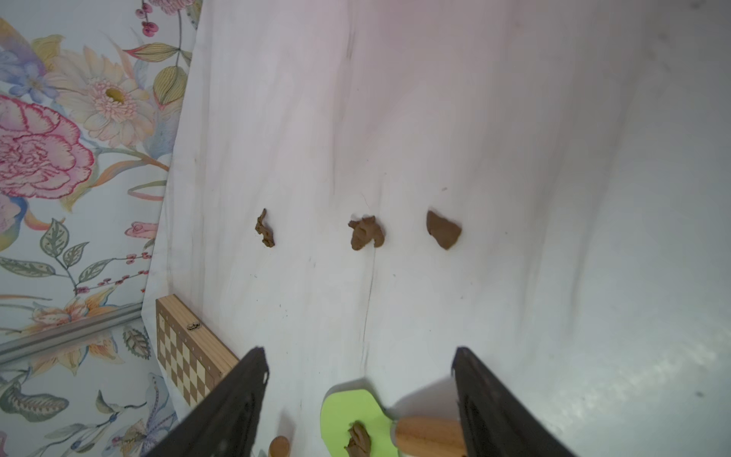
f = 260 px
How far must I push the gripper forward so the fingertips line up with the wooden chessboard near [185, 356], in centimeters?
20.8cm.
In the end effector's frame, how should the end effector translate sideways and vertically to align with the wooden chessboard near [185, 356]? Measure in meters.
Left by 0.275m, down by 0.276m.
